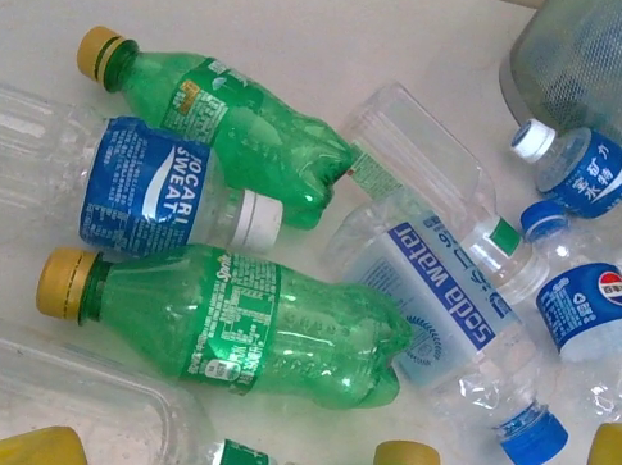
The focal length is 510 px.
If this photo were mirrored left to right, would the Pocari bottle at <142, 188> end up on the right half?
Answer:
yes
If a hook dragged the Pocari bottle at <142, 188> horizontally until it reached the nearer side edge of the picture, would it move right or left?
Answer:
left
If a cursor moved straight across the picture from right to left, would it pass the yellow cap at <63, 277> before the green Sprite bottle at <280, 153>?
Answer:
no
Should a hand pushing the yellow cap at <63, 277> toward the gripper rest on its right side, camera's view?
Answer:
no
